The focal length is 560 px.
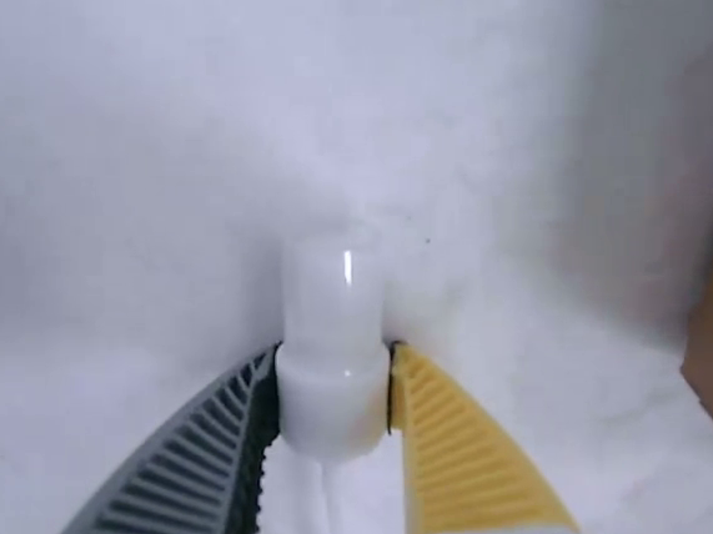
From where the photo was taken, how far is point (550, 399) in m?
0.14

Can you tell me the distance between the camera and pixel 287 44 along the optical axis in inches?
4.19

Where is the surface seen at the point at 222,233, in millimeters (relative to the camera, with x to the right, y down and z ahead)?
(-29, -7, 122)

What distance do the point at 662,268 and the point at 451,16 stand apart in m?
0.07

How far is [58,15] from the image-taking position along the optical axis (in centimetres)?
10.4

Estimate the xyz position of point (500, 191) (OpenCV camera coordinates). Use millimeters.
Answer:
(30, -16, 118)

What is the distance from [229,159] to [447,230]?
0.05 m

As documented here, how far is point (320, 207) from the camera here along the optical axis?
4.71 inches

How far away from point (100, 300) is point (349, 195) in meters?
0.06

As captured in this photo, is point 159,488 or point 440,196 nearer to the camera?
point 159,488

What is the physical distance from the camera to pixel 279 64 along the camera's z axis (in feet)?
0.35

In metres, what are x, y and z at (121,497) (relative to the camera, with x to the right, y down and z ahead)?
(-0.035, 0.034, 0.083)

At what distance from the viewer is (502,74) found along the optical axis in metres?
0.11

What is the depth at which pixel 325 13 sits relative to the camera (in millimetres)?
104

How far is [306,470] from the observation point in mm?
147

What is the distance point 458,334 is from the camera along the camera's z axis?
13.3cm

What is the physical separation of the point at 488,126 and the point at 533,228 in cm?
2.5

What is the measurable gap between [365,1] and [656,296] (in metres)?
0.09

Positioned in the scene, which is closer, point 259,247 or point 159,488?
point 159,488

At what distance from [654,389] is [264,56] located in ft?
0.39
